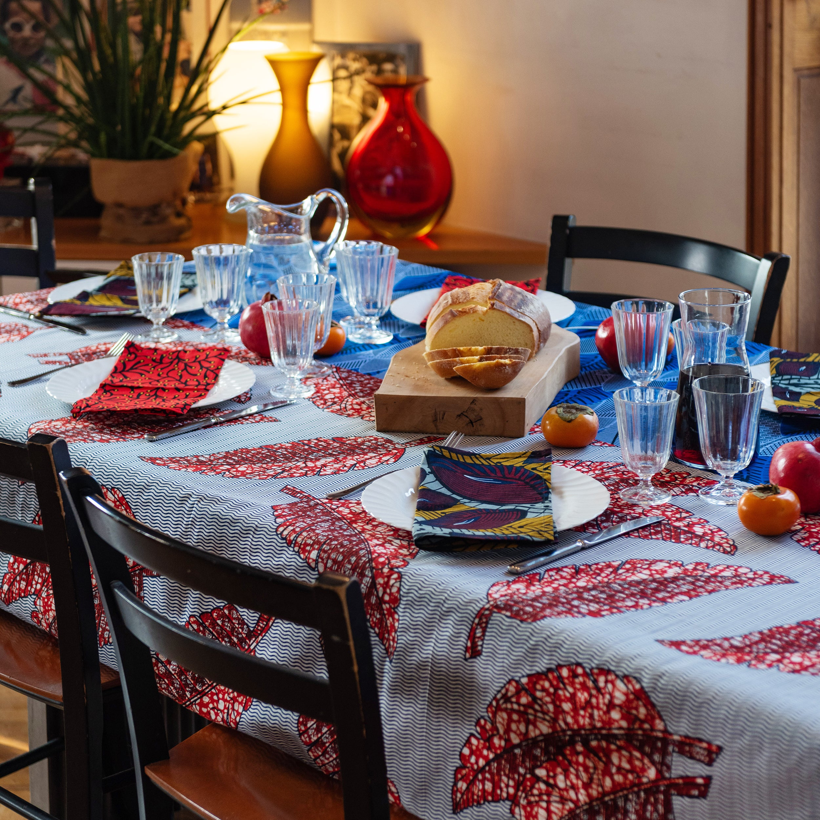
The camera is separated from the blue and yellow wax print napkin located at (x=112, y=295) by 2.34m.
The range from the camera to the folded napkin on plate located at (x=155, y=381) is 1.90m.
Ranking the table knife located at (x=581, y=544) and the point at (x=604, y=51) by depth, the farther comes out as the point at (x=604, y=51).
